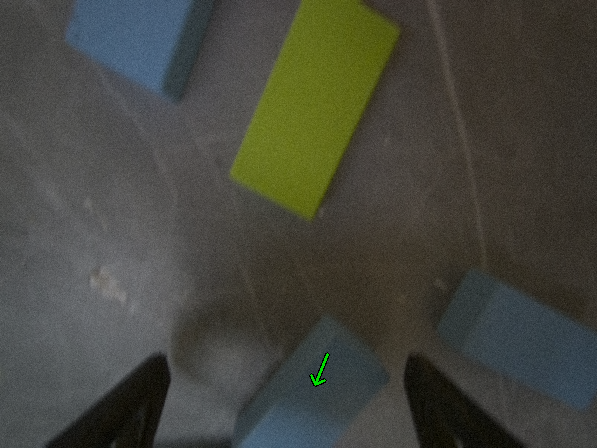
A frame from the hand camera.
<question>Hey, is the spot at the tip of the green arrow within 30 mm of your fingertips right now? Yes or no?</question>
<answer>yes</answer>
